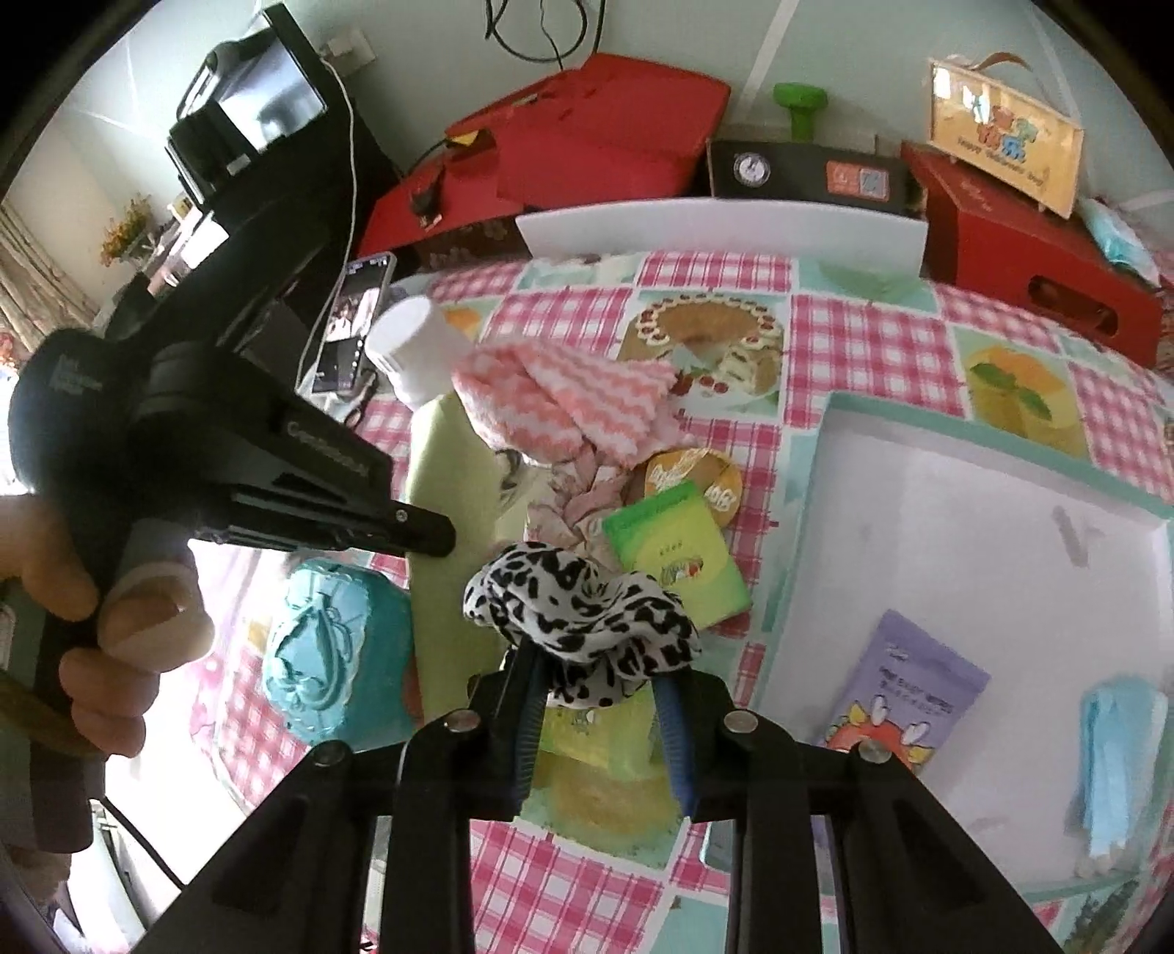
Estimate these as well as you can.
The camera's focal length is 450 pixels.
- the white board near [845, 236] or the blue pack near [340, 637] farther away: The white board
- the pink-and-white towel real-world length: 12.1 cm
- dist the blue pack near [340, 637] to the pink-and-white towel near [540, 398]: 16.5 cm
